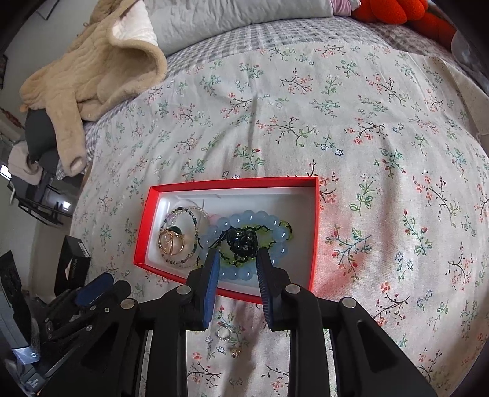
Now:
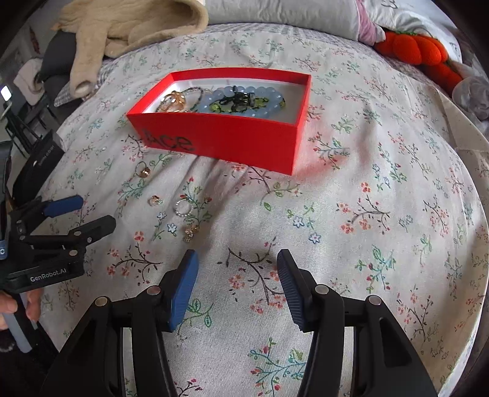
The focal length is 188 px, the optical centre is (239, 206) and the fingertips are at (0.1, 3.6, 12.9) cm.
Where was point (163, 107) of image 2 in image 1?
[163, 245]
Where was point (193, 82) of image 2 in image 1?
[181, 196]
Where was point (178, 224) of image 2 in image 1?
[224, 346]
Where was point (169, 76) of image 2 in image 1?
[153, 190]
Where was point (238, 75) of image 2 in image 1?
[227, 187]
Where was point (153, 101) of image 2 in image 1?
[150, 232]
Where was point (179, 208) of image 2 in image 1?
[221, 334]
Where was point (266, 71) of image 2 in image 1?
[259, 179]
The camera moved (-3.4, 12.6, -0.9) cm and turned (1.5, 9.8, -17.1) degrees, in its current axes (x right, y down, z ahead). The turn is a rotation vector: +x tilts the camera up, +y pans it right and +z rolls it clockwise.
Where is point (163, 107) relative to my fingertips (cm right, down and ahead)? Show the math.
In image 1: (163, 245)
Lens distortion: too large to triangulate
Estimated depth ≈ 17.2 cm
Right of the camera ≈ -8.2 cm
Down from the camera ≈ -10.7 cm
From the fingertips = (right, down, depth) - fingertips = (-8.2, -10.7, 17.2) - (0.1, 3.6, 12.9) = (-8.3, -14.3, 4.3) cm
Is that point where the fingertips would close? no
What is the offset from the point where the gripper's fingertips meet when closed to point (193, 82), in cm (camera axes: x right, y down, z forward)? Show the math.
In image 1: (181, 196)
Lens distortion: too large to triangulate
Estimated depth ≈ 19.4 cm
Right of the camera ≈ -5.7 cm
Down from the camera ≈ -15.5 cm
From the fingertips = (right, down, depth) - fingertips = (-5.7, -15.5, 19.4) - (0.1, 3.6, 12.9) = (-5.8, -19.1, 6.5) cm
Is that point where the fingertips would close? no
